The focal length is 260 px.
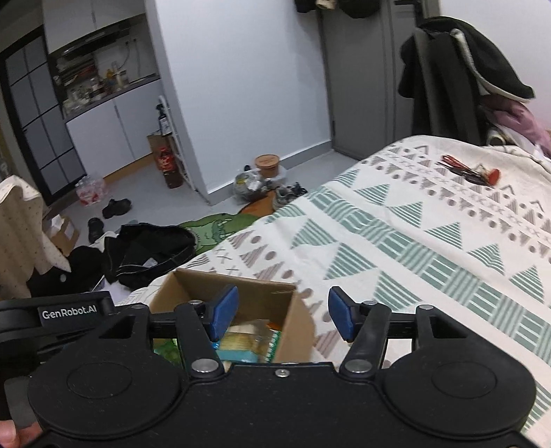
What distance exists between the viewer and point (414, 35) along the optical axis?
0.56 m

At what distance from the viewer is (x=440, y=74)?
56.3cm

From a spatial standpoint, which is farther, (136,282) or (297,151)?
(297,151)

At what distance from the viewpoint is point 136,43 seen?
1.95 m

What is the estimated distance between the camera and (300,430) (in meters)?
0.04

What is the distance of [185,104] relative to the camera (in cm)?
111.5

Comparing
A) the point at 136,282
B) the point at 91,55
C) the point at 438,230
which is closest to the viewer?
the point at 438,230

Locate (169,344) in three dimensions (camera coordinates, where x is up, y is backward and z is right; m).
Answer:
(-0.134, -0.252, -0.119)

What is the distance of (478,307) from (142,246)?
100.3 centimetres

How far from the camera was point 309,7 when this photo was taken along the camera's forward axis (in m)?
1.05

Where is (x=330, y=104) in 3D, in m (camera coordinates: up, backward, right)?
(0.793, -1.574, 0.361)

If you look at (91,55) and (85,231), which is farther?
(91,55)

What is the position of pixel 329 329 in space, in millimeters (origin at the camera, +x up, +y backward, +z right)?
(-125, -287, 64)

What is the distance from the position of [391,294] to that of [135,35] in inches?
120.21

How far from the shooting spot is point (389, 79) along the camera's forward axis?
1.11 m

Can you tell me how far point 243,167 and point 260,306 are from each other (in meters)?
1.28

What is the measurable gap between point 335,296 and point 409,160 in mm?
552

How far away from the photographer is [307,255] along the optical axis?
395 mm

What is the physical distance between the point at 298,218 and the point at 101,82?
2579mm

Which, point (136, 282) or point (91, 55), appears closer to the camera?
point (136, 282)

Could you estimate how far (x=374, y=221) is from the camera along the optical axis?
42.2cm

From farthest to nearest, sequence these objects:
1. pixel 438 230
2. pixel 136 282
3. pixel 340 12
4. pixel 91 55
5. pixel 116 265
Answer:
pixel 91 55
pixel 340 12
pixel 116 265
pixel 136 282
pixel 438 230

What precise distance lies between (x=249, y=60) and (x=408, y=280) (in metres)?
1.30
